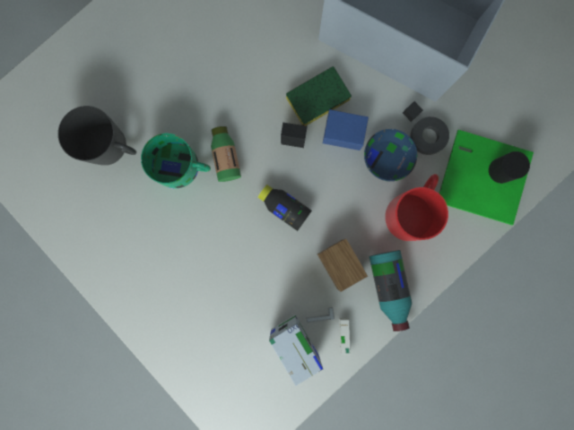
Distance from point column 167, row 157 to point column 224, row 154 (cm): 11.8
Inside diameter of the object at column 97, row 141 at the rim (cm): 9.3
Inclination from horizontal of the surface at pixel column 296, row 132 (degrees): 0
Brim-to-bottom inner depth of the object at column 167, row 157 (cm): 7.4
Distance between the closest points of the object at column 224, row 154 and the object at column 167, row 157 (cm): 0.9
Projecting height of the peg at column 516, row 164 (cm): 6.5
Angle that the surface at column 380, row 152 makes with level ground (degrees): 0
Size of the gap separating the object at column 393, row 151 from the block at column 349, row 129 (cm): 0.5
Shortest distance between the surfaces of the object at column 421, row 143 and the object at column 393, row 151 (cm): 0.8
